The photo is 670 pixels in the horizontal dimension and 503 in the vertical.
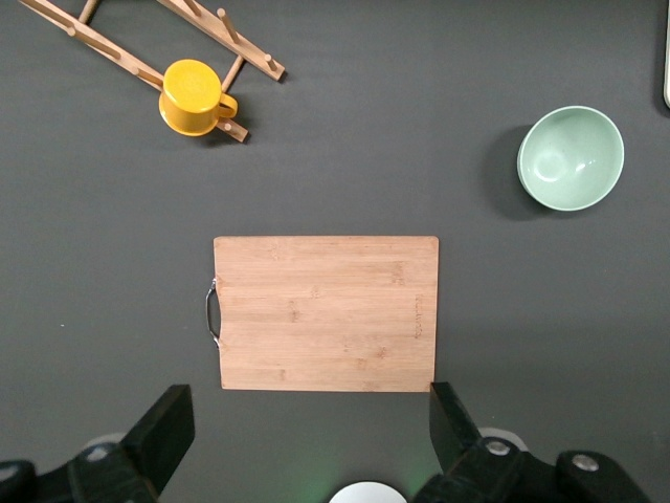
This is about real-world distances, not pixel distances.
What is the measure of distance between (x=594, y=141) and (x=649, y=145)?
0.098m

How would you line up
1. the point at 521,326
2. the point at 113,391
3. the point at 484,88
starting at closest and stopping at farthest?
the point at 484,88 < the point at 521,326 < the point at 113,391

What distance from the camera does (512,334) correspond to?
0.618m

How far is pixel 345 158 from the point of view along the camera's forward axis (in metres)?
0.591

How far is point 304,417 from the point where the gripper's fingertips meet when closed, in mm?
525

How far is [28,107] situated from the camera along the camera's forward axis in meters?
0.595

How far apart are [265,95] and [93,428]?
602 mm

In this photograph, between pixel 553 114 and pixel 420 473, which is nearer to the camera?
pixel 553 114

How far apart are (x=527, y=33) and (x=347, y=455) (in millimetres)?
687

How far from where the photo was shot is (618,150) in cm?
52.9

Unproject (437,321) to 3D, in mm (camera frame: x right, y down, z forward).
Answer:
(151, 99, 618)

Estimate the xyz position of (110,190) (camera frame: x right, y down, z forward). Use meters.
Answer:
(-0.344, -0.099, 0.608)

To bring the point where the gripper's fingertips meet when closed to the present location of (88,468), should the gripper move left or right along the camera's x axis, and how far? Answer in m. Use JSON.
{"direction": "left", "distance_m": 0.051}

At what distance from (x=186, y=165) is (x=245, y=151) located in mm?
91

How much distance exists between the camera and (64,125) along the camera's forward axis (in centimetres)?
59.7

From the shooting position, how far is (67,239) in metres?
0.621

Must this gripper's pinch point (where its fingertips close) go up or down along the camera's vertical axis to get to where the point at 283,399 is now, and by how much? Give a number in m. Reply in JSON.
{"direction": "down", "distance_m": 0.167}

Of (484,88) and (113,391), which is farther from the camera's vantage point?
(113,391)

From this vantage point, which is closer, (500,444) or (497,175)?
(500,444)

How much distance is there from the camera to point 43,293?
24.99 inches

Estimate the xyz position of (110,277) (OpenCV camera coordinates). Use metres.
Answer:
(-0.354, 0.033, 0.628)

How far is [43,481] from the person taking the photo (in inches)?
4.00

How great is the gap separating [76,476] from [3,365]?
2.450 ft

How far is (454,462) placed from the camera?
0.379 feet

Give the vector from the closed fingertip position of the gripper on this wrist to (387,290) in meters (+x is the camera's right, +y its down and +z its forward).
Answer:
(0.084, -0.011, 0.439)

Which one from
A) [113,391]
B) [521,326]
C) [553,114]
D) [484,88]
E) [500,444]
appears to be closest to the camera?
[500,444]

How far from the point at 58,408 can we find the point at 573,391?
83.0cm
